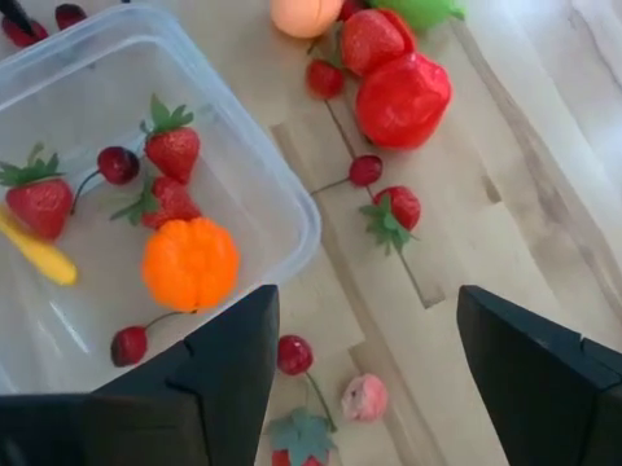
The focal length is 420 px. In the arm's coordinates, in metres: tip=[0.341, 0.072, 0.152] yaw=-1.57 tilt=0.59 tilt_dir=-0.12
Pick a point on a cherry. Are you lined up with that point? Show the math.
Cherry: at (294, 352)
Going straight down, the gripper lands at: (335, 317)
Error right in the image: about -0.024 m
Error up in the image: about -0.021 m
Image right, in the arm's axes = (cos(yaw), sin(yaw)) = (cos(-1.57), sin(-1.57)) = (0.001, -1.000)
Image up, in the arm's axes = (-sin(yaw), cos(yaw)) = (1.000, 0.001)
Move = error right * image right + error up * image up = -0.024 * (0.001, -1.000) + (-0.021) * (1.000, 0.001) = (-0.021, 0.024) m
Target = tip + move = (0.341, 0.072) + (-0.021, 0.024) = (0.320, 0.096) m
Length of the move = sqrt((-0.021)^2 + 0.024^2) = 0.032 m
Lined up (within 0.02 m)? 0.032 >= 0.02, so no
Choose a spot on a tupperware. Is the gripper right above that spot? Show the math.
Tupperware: at (215, 155)
Going straight down, the gripper lands at: (335, 317)
Error right in the image: about -0.081 m
Error up in the image: about 0.104 m
Image right, in the arm's axes = (cos(yaw), sin(yaw)) = (cos(-1.57), sin(-1.57)) = (0.001, -1.000)
Image up, in the arm's axes = (-sin(yaw), cos(yaw)) = (1.000, 0.001)
Move = error right * image right + error up * image up = -0.081 * (0.001, -1.000) + 0.104 * (1.000, 0.001) = (0.104, 0.081) m
Target = tip + move = (0.341, 0.072) + (0.104, 0.081) = (0.445, 0.153) m
Length of the move = sqrt(0.104^2 + 0.081^2) = 0.132 m
Lined up (within 0.02 m)? 0.132 >= 0.02, so no
